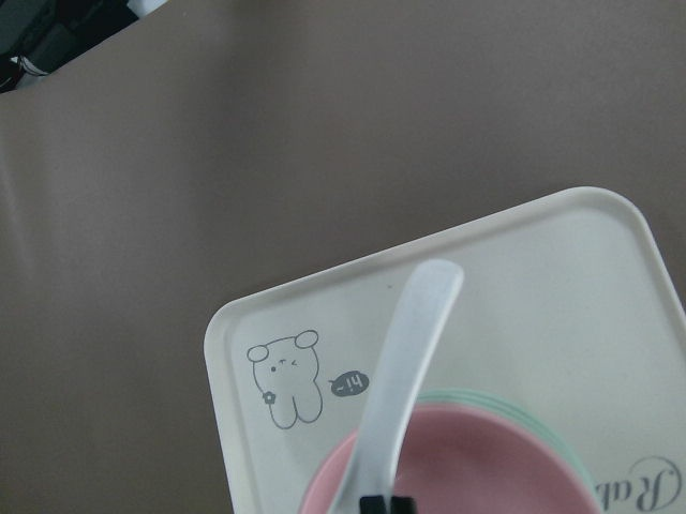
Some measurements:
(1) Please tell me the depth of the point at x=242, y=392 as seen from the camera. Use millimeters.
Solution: 370 millimeters
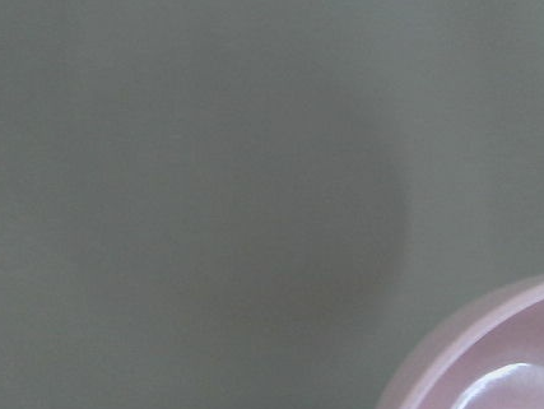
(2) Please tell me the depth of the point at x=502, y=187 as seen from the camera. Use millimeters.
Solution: 271 millimeters
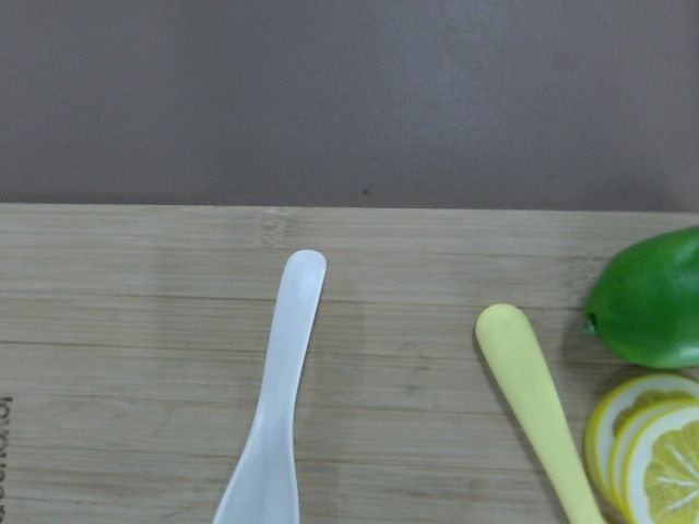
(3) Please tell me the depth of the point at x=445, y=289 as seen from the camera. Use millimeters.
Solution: 217 millimeters
